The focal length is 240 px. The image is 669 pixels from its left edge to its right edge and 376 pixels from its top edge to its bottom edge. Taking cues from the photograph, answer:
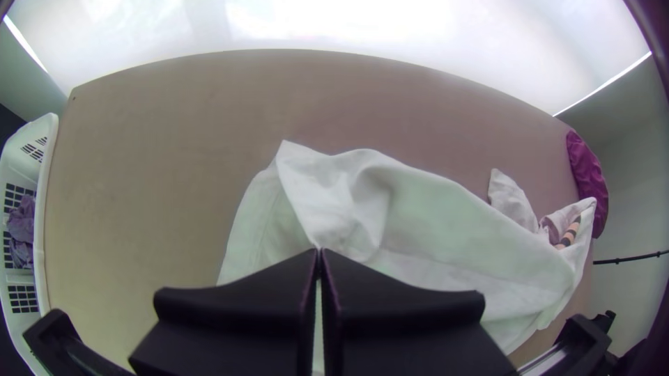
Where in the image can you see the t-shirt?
(431,209)

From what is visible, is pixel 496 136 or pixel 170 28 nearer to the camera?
pixel 496 136

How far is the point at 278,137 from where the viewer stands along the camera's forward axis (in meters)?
0.240

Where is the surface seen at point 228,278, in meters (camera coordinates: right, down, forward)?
(-0.083, 0.081, 0.206)

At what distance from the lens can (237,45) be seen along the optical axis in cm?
44.3

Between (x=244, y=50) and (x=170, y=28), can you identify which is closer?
(x=244, y=50)

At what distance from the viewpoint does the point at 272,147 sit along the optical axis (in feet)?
0.779

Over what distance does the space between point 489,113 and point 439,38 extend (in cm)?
24.5

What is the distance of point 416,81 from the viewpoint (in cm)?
28.0

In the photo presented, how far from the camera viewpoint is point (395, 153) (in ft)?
0.833

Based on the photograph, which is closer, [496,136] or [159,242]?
[159,242]

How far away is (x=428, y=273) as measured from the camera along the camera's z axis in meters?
0.211

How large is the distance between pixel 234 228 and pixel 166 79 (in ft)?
0.699

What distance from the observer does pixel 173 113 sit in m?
0.230

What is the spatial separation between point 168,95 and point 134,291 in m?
0.230

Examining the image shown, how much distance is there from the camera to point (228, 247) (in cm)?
21.3

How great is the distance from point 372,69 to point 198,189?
9.82 inches

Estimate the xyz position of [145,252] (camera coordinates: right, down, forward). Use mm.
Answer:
(-179, 62, 199)
